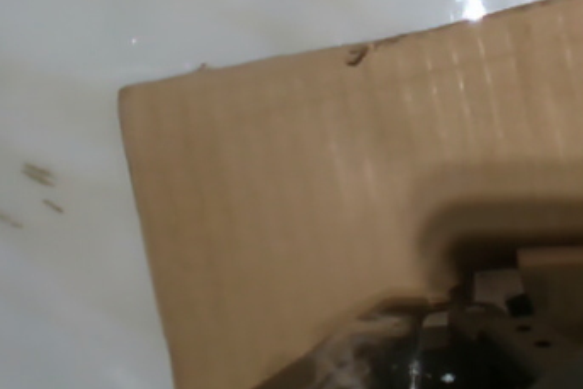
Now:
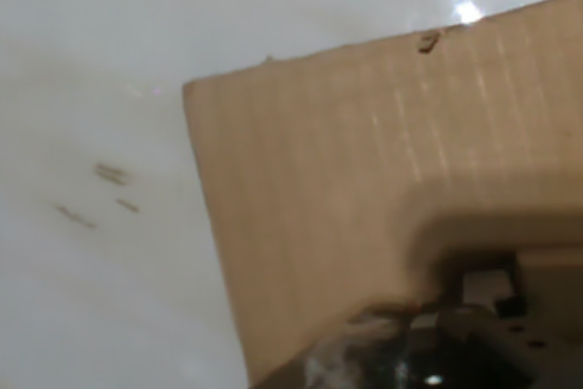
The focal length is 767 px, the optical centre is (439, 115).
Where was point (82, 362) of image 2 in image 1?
[10, 357]
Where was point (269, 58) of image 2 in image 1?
[203, 66]
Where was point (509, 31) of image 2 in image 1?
[438, 45]
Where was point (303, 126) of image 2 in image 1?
[229, 134]
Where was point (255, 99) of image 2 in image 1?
[183, 105]
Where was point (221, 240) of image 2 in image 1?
[146, 244]
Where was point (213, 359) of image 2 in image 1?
[138, 358]
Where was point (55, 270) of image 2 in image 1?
out of view
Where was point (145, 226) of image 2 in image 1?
[73, 227]
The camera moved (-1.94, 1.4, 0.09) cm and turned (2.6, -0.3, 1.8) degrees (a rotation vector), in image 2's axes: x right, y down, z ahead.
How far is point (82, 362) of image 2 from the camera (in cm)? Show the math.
Match in image 1: (10, 357)
Lens distortion: small
Corrected for the turn = (10, 357) rotated by (-2.6, 0.3, -1.8) degrees = (17, 409)
Parallax in x = 17 − 82 = -65 px
Pixels from centre = 17 − 439 = -422 px
Depth = (focal length × move right − pixels from centre × move ahead) / parallax = (767 × (-1.94) − (-422) × 0.09) / (-65) = (-1487.98 − (-37.98)) / (-65) = -1450 / (-65) = 22.3 cm
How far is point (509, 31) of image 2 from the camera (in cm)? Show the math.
Match in image 1: (438, 45)
Lens distortion: small
Corrected for the turn = (438, 45) rotated by (-2.6, 0.3, -1.8) degrees = (440, 80)
Parallax in x = 440 − 509 = -69 px
Pixels from centre = 440 − 439 = 1 px
Depth = (focal length × move right − pixels from centre × move ahead) / parallax = (767 × (-1.94) − 1 × 0.09) / (-69) = (-1487.98 − 0.09) / (-69) = -1488.07 / (-69) = 21.6 cm
